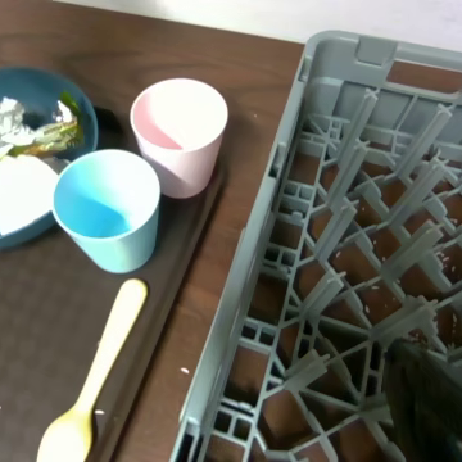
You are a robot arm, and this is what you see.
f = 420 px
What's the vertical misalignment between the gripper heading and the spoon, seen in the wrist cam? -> 0.184 meters down
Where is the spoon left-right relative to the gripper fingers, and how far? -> 0.074 meters left
